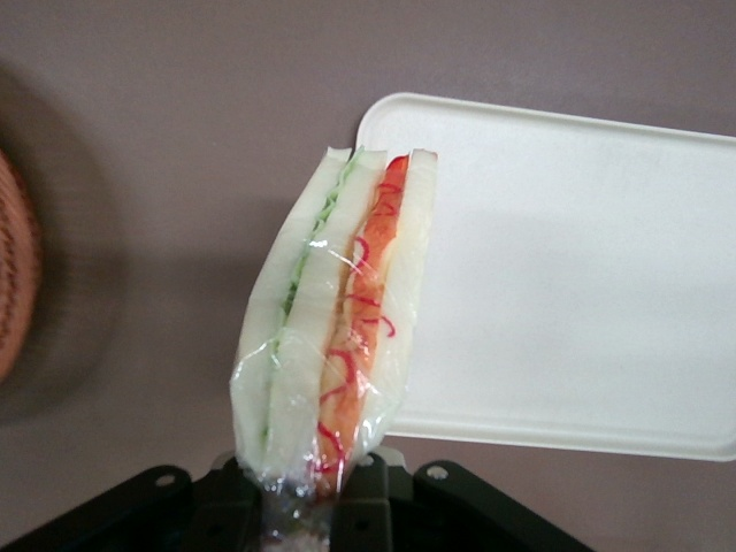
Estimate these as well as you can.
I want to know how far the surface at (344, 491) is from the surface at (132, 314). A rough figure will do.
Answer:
roughly 0.31 m
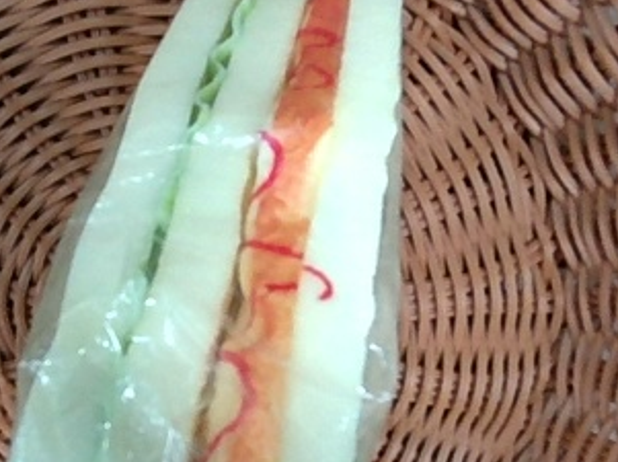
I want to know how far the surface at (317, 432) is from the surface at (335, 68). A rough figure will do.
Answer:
roughly 0.07 m
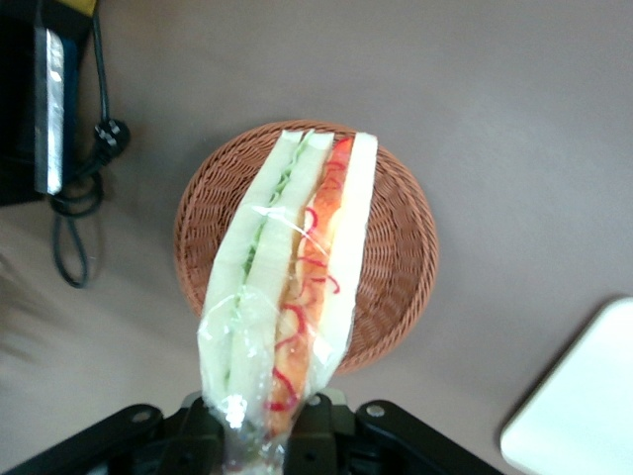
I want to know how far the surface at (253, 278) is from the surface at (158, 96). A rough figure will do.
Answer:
roughly 0.41 m
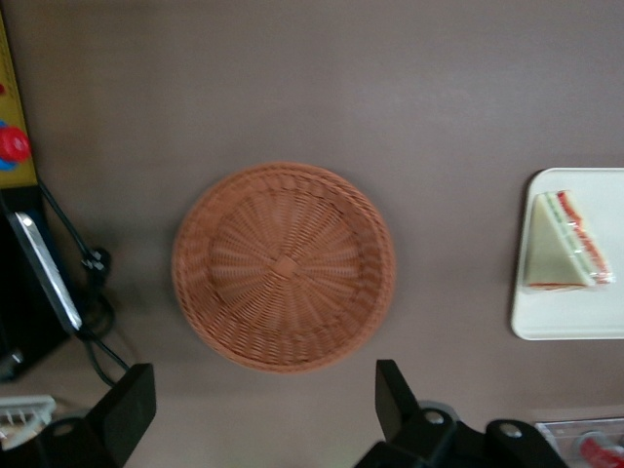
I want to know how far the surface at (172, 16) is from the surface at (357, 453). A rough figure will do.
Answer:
roughly 0.71 m
